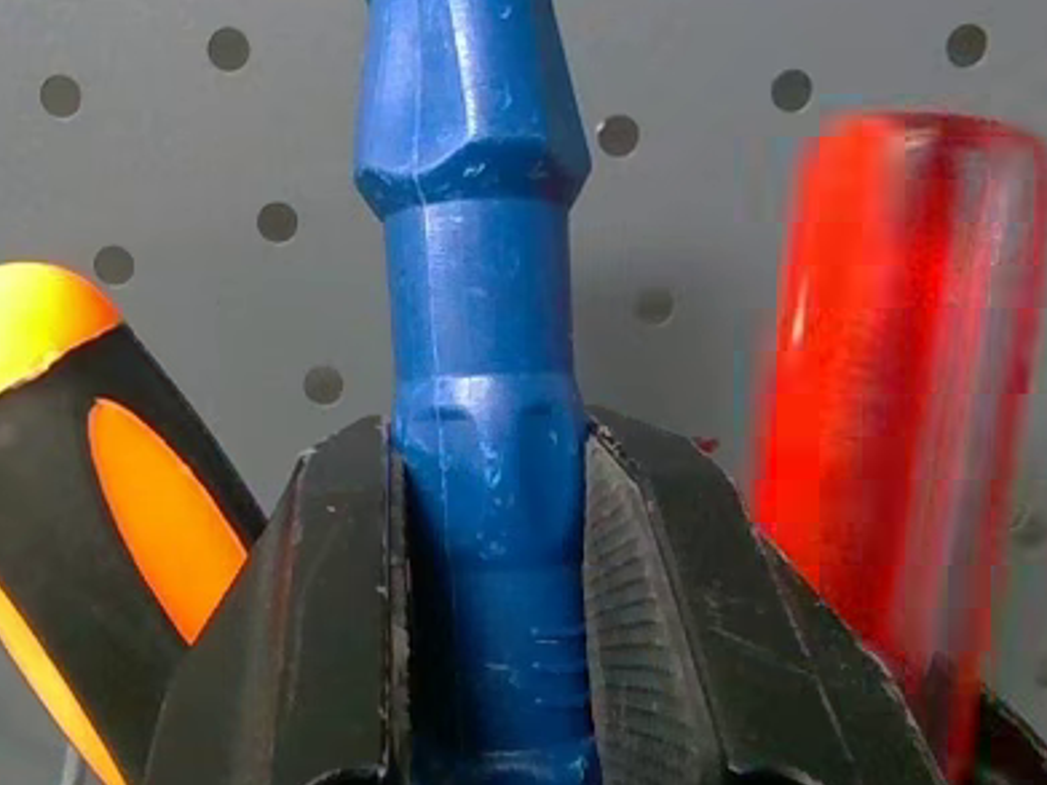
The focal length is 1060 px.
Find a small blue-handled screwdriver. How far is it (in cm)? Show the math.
Position in the image: (472, 148)
Endpoints: (394, 423), (584, 419)
Apparent size = √((584 − 394)² + (423 − 419)²) = 190 px
Real size ≈ 1.6 cm
Distance from the camera = focal length × real size ÷ apparent size = 1060 × 1.6 ÷ 190 = 8.9 cm
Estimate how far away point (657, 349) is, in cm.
18.7
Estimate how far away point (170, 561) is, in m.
0.105
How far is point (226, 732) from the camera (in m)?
0.063
